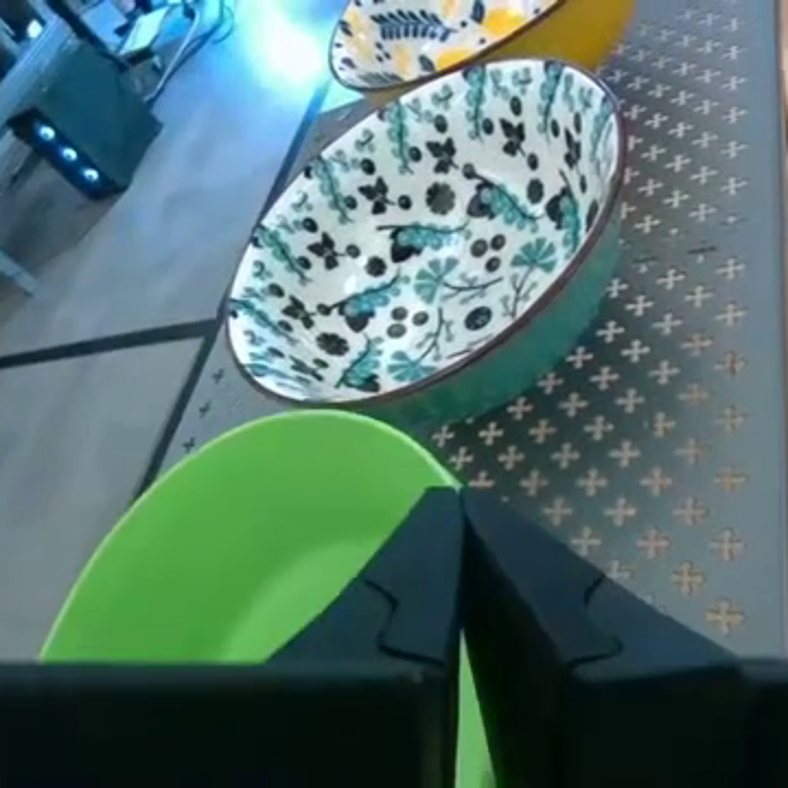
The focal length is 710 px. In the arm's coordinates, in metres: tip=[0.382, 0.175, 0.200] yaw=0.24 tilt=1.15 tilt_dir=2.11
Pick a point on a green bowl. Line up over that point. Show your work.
Green bowl: at (209, 581)
Going straight down, the gripper lands at: (760, 785)
Error right in the picture ≈ -0.089 m
Error up in the picture ≈ 0.027 m
Picture right, in the arm's axes = (cos(yaw), sin(yaw)) = (cos(0.24), sin(0.24)) = (0.971, 0.238)
Picture up, in the arm's axes = (-sin(yaw), cos(yaw)) = (-0.238, 0.971)
Move = error right · picture right + error up · picture up = -0.089 · (0.971, 0.238) + 0.027 · (-0.238, 0.971) = (-0.093, 0.005) m
Target = tip + move = (0.382, 0.175) + (-0.093, 0.005) = (0.289, 0.180) m
Distance to move = √((-0.093)² + 0.005²) = 0.093 m
Already lined up (within 0.02 m)? 0.093 ≥ 0.02, so no
